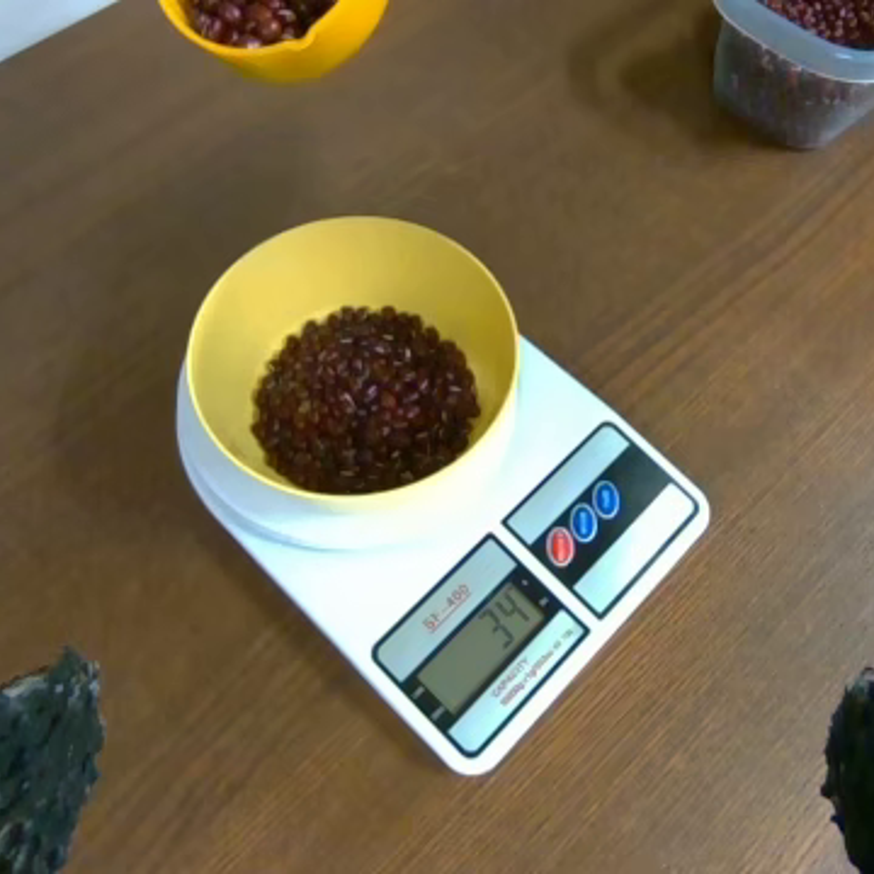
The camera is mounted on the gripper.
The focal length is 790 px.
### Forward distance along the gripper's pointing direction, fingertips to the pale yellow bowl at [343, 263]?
roughly 25.0 cm

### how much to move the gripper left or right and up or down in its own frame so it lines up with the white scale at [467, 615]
0.3 cm to the left, 12.6 cm down

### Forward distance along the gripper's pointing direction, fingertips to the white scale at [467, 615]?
roughly 17.6 cm

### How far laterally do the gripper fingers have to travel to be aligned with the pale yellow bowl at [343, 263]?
5.4 cm to the left

